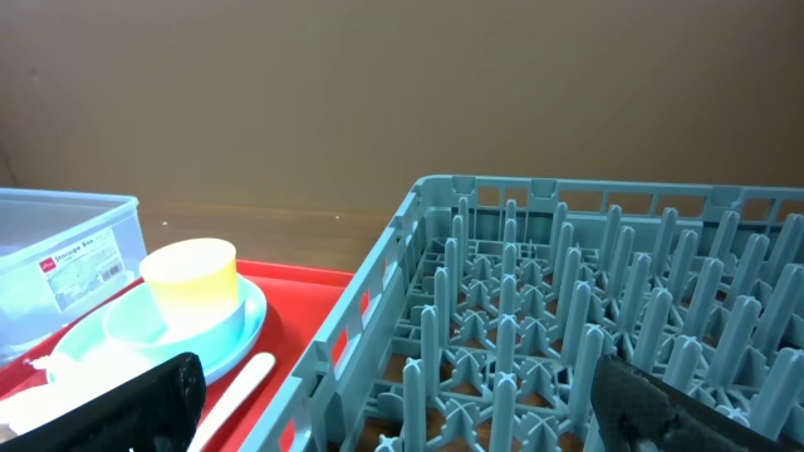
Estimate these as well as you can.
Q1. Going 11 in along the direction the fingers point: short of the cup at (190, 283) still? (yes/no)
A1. no

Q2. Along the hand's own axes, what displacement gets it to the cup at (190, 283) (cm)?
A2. Shift 17.3 cm to the left, 11.2 cm down and 21.2 cm forward.

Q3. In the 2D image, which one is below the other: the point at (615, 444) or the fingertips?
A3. In the 2D image, the point at (615, 444) is below the fingertips.

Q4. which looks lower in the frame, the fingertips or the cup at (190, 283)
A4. The fingertips are lower in the frame.

